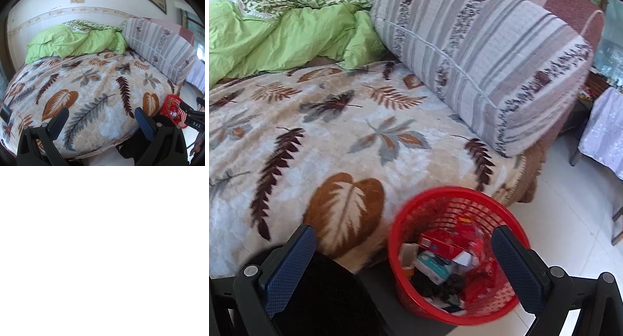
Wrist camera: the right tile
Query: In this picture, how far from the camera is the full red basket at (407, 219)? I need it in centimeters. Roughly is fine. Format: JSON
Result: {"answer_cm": 29}
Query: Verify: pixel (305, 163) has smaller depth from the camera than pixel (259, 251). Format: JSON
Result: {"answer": false}
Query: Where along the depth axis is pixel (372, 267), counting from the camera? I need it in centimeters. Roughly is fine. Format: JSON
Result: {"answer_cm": 35}
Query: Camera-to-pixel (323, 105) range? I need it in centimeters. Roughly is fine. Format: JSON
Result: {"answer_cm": 44}
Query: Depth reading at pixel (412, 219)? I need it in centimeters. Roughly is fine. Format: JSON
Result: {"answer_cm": 30}
